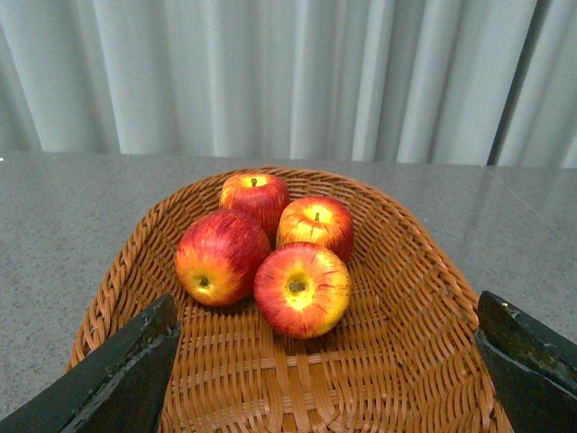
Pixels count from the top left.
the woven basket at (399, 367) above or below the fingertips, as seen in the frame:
below
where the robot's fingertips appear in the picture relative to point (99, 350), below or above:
above
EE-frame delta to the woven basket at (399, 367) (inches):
right 2.7; down 5.6; forward 3.4
